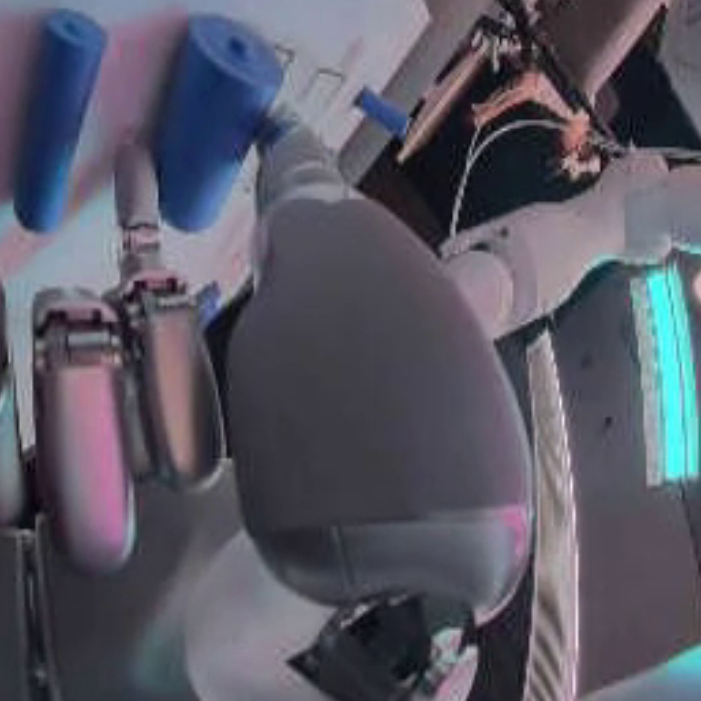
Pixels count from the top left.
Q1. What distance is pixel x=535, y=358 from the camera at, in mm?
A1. Approx. 3139mm

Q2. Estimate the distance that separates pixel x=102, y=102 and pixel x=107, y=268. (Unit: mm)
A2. Approx. 89mm

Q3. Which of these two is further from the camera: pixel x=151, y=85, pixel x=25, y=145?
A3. Pixel x=151, y=85

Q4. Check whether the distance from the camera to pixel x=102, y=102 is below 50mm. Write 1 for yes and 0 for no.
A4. 0

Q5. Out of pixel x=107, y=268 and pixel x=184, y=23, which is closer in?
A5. Pixel x=184, y=23

